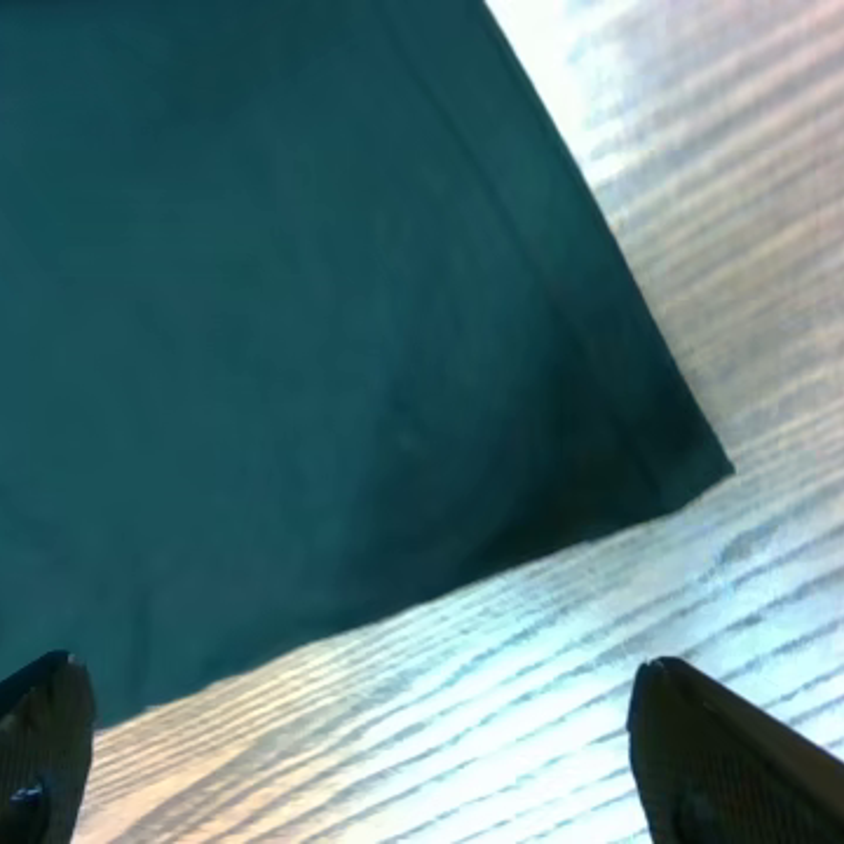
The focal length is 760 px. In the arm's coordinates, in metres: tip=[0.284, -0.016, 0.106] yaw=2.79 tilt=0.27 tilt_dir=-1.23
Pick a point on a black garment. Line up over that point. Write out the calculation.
Black garment: pixel (144, 359)
Spot straight below the gripper: (435, 458)
Gap right in the picture ≈ -0.082 m
Gap up in the picture ≈ 0.024 m
Picture right, in the arm's axes = (cos(yaw), sin(yaw)) = (cos(2.79), sin(2.79)) = (-0.939, 0.344)
Picture up, in the arm's axes = (-sin(yaw), cos(yaw)) = (-0.344, -0.939)
Move = gap right · picture right + gap up · picture up = -0.082 · (-0.939, 0.344) + 0.024 · (-0.344, -0.939) = (0.069, -0.051) m
Target = tip + move = (0.284, -0.016) + (0.069, -0.051) = (0.353, -0.067) m
Length of the move = √(0.069² + (-0.051)²) = 0.086 m
Already lined up (within 0.02 m)? 0.086 ≥ 0.02, so no
